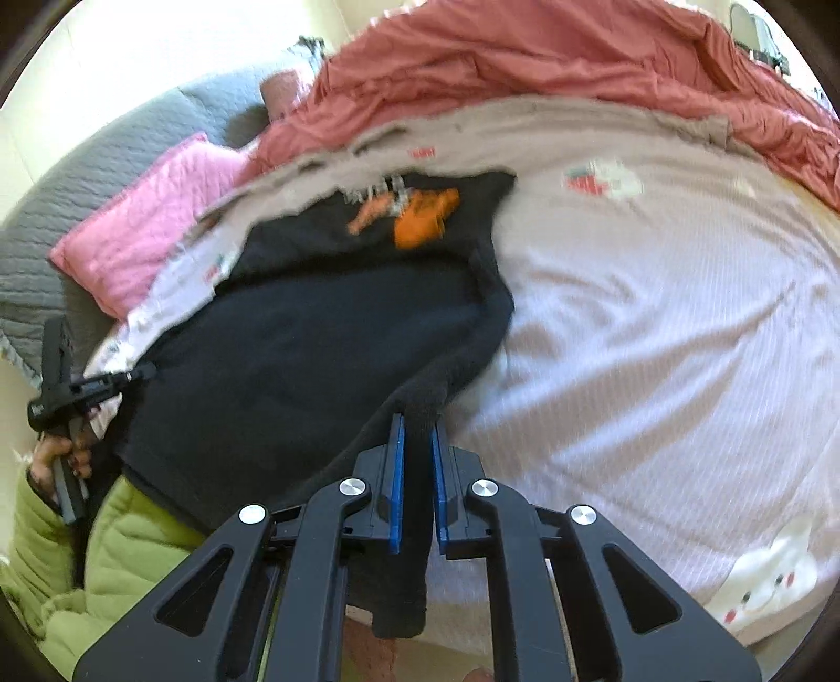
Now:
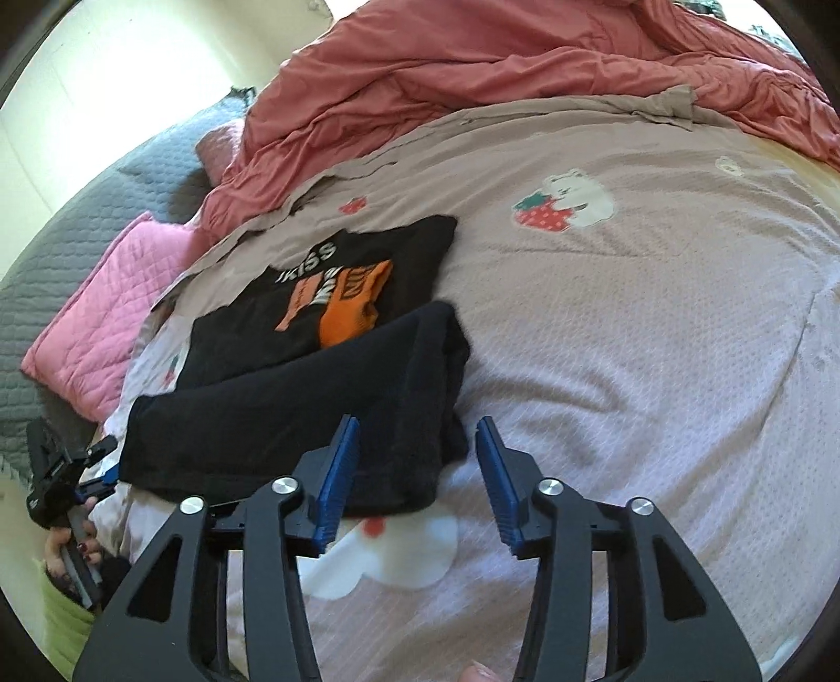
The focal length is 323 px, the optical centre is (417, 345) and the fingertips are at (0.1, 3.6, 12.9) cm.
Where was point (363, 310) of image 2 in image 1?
[436, 222]
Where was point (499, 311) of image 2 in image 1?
[544, 237]
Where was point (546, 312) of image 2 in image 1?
[580, 241]
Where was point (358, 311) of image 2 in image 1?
[432, 222]
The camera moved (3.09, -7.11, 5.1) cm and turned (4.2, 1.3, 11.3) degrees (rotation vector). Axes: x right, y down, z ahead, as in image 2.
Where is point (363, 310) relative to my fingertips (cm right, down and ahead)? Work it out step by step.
Same point in image 1: (436, 222)
Lens distortion: too large to triangulate
Depth: about 25.1 cm
Right of the camera = (x - centre x) * depth / focal length = (363 - 417) * 25.1 / 323 = -4.2 cm
Down from the camera = (y - centre y) * depth / focal length = (310 - 345) * 25.1 / 323 = -2.7 cm
From the fingertips = (right, down, depth) - fingertips = (-4.2, -2.7, 25.1) - (0.1, 3.6, 12.9) = (-4.3, -6.3, 12.2) cm
Would the fingertips close on that exact spot? no
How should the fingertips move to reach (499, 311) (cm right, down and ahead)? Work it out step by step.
Same point in image 1: (544, 237)
Lens distortion: too large to triangulate
Depth: about 20.6 cm
Right of the camera = (x - centre x) * depth / focal length = (499 - 417) * 20.6 / 323 = 5.2 cm
Down from the camera = (y - centre y) * depth / focal length = (311 - 345) * 20.6 / 323 = -2.2 cm
From the fingertips = (right, down, depth) - fingertips = (5.2, -2.2, 20.6) - (0.1, 3.6, 12.9) = (5.1, -5.8, 7.7) cm
Would the fingertips close on that exact spot? no
